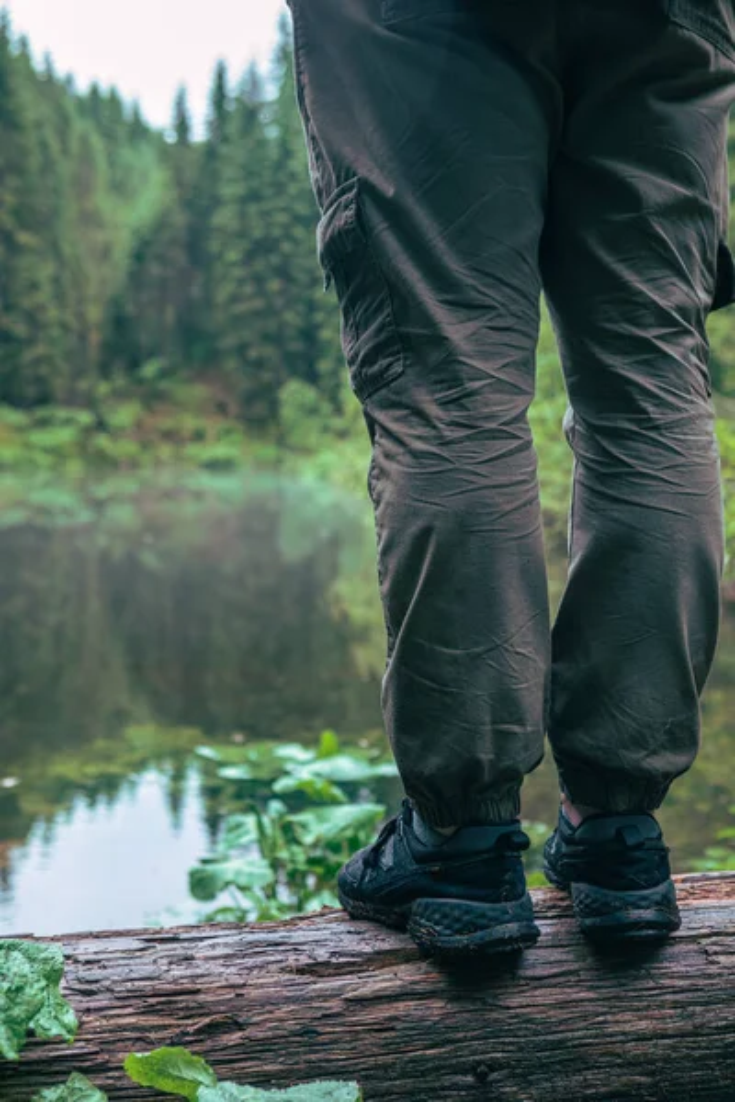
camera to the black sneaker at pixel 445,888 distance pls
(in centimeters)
183.3 cm.
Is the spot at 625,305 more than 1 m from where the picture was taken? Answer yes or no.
Yes.
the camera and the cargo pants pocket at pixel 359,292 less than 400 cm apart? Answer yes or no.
Yes.
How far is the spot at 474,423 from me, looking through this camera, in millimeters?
1798 mm.
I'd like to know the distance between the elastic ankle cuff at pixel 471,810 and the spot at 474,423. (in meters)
0.393 m.
